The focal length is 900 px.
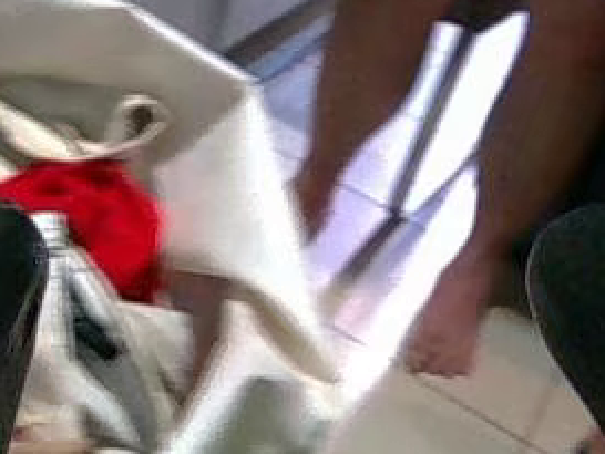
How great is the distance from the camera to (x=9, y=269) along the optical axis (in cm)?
9.1

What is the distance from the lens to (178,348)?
40.8 cm

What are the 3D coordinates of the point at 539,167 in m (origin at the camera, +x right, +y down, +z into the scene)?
(0.265, -0.068, 1.035)

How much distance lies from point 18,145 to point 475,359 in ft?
2.552

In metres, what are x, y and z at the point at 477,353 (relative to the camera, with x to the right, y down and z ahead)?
(0.214, 0.156, 1.142)

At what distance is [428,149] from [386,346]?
0.878ft

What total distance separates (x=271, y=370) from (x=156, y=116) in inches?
7.54

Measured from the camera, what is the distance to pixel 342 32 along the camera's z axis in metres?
1.046

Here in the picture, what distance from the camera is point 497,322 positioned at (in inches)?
46.86

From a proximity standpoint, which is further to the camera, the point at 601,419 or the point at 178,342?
the point at 178,342

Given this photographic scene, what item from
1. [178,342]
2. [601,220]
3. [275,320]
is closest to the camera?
[601,220]

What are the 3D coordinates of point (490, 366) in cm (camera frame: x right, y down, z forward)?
(22.9, 17.1, 113.7)

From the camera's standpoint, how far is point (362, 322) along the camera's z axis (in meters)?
1.140

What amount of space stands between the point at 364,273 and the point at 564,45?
16.10 inches

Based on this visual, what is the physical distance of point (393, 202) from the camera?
125.7cm

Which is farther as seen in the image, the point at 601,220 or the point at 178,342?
the point at 178,342

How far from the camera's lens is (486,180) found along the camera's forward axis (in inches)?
42.11

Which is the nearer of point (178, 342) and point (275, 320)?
point (275, 320)

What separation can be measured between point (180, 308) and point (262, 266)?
7.7cm

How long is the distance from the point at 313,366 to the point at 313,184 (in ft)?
2.868

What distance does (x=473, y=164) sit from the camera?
1.084 m

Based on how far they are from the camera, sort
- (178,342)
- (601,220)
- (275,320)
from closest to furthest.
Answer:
(601,220), (275,320), (178,342)

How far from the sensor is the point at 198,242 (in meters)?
0.409
